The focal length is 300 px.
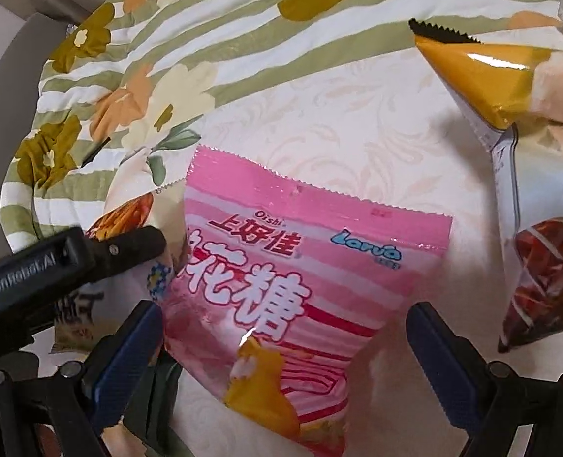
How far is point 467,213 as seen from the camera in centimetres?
12.3

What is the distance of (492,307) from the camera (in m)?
0.11

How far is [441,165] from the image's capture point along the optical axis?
0.13m

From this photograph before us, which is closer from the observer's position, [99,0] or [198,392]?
[198,392]

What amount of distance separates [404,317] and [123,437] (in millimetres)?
249

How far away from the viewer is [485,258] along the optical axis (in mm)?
115

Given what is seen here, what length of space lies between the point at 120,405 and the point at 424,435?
0.13 meters

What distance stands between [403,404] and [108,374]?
0.12 meters

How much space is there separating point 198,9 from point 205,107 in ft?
1.11

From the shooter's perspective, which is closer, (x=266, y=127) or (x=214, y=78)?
(x=266, y=127)

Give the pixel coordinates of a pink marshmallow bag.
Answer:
[281,303]

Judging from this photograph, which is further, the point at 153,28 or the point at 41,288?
the point at 153,28

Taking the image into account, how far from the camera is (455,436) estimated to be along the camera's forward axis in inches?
3.89

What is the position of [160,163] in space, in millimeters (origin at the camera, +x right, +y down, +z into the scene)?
(-100, -53, 230)

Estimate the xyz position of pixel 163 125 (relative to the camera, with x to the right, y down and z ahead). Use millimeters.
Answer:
(-242, -209, 559)

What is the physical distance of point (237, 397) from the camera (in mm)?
90

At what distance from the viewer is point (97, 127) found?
663 mm

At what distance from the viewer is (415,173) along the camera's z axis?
0.455 ft
